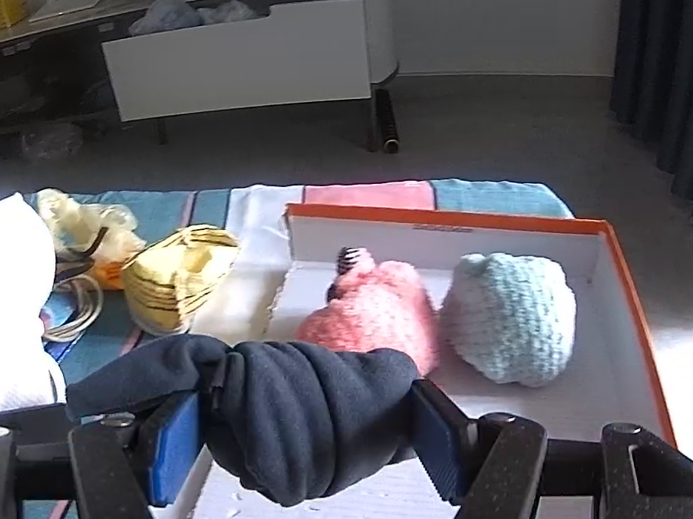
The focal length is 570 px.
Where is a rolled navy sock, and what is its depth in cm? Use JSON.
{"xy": [300, 418], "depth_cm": 12.5}
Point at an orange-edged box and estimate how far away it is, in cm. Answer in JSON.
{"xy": [620, 276], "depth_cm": 31.7}
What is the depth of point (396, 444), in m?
0.127
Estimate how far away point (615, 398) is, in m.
0.287
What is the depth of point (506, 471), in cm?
7.7
